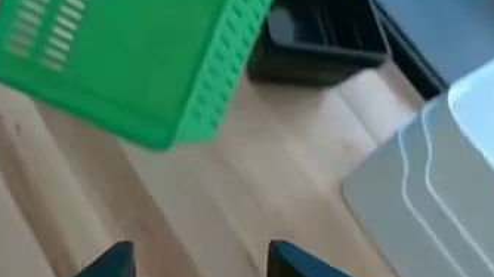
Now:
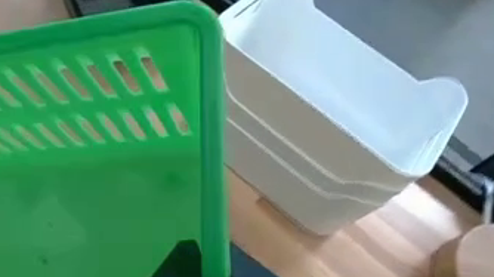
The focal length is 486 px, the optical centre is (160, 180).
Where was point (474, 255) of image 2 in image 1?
out of view
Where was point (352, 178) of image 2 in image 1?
out of view
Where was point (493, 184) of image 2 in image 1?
out of view
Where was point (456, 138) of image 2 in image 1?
out of view
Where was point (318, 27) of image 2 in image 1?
out of view
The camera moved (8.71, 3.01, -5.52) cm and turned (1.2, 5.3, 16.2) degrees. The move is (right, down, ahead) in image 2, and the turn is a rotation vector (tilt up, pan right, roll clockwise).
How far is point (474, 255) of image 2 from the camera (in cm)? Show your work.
Same point in image 1: out of view, so can't triangulate
Estimated depth ≈ 43.6 cm
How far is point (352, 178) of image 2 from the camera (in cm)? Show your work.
Same point in image 1: out of view, so can't triangulate
Estimated depth ≈ 36.6 cm
